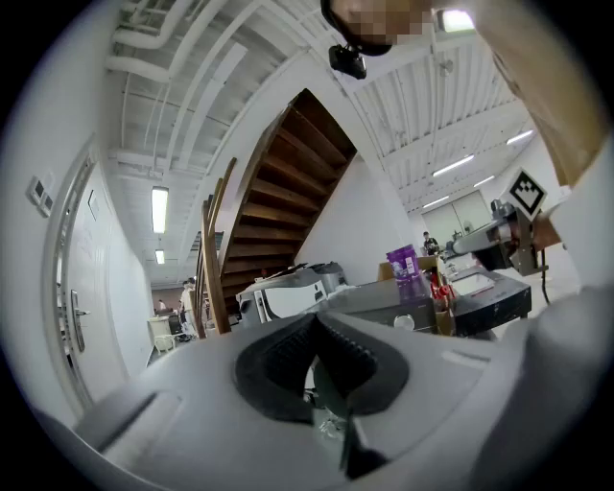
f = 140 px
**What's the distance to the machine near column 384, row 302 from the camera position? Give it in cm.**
Looks like 47.6 cm.

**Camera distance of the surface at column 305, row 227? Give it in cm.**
Its depth is about 229.9 cm.

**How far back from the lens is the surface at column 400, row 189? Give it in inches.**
The depth is 139.0 in.

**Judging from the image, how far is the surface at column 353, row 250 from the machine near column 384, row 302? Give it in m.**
Close to 1.466 m.

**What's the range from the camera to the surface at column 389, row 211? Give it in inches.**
Around 65.5 in.

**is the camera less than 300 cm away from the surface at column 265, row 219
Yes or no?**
yes

